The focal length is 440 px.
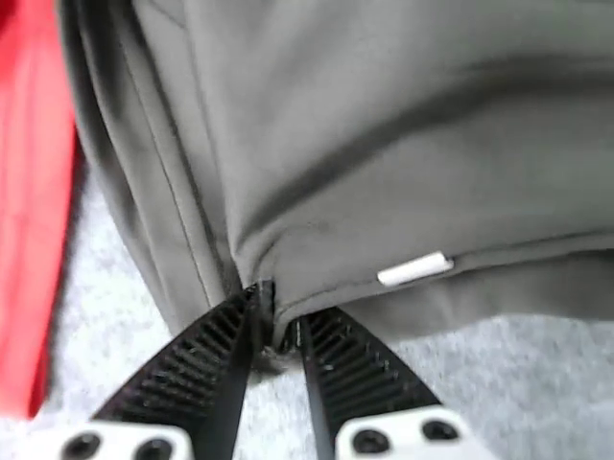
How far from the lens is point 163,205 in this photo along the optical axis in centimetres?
14.9

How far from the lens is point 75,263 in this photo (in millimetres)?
146

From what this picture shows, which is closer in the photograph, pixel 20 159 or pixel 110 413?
pixel 110 413

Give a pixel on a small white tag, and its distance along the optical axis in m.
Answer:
(414, 270), 0.134 m

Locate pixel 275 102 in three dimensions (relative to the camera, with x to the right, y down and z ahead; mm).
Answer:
(-6, -39, 138)

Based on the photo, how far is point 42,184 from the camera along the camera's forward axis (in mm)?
132

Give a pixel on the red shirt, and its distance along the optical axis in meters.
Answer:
[29, 192], 0.131 meters

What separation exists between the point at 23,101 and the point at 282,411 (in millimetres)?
128

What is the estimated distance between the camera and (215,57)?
0.135m

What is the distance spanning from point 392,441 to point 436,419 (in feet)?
0.035

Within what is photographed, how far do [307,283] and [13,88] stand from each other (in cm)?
10.3

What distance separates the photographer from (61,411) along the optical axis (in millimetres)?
161

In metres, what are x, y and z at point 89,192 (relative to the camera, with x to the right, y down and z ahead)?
(-0.067, -0.010, 0.142)

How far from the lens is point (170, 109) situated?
148 millimetres

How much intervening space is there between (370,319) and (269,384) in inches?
1.66

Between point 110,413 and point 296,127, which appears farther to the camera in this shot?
point 296,127

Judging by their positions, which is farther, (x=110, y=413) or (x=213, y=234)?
(x=213, y=234)

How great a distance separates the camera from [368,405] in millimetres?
90

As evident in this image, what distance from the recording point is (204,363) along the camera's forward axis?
103 mm
